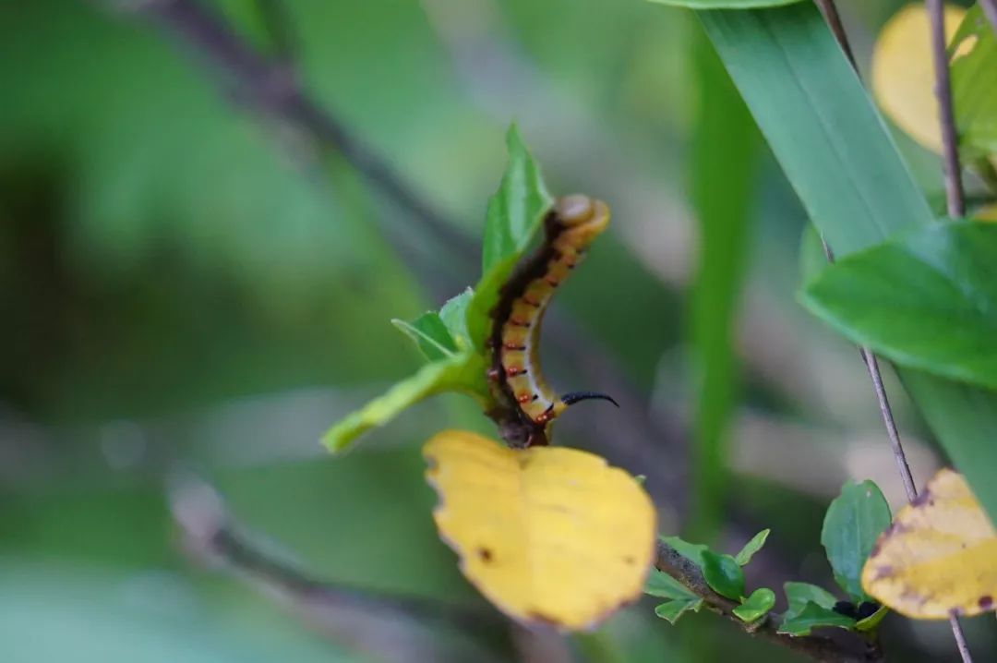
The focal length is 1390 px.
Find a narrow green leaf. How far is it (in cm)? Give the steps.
Pixel: (715, 274)
Edges: (704, 35), (712, 537)
Apparent span = √((712 − 704)² + (537 − 35)²) = 502 px
Physical span ≈ 9.0 cm
Depth = focal length × physical span / apparent span = 1390 × 9.0 / 502 = 24.9 cm
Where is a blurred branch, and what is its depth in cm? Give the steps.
Pixel: (322, 597)
Edges: (173, 513), (493, 660)
Apparent span = √((493 − 173)² + (660 − 513)²) = 352 px
Physical span ≈ 7.4 cm
Depth = focal length × physical span / apparent span = 1390 × 7.4 / 352 = 29.2 cm
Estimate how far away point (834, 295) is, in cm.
12.6
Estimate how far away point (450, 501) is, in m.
0.12
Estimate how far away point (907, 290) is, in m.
0.13
